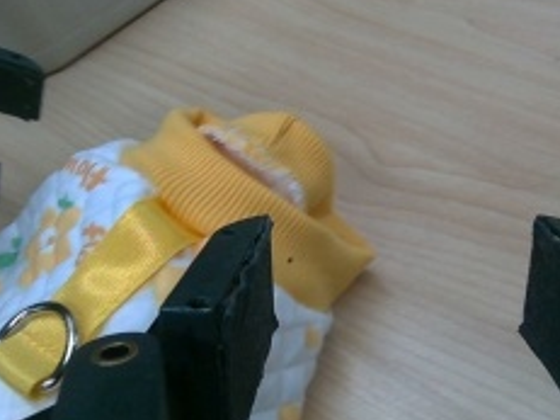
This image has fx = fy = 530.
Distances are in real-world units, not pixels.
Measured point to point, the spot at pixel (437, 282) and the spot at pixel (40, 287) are 12.4 cm apart.
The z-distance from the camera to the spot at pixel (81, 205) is 16.1 cm.
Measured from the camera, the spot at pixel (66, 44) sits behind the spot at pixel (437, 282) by 17.0 cm.
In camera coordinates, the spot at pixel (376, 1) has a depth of 31.2 cm.
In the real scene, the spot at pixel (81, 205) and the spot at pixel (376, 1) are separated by 22.6 cm, point to point.
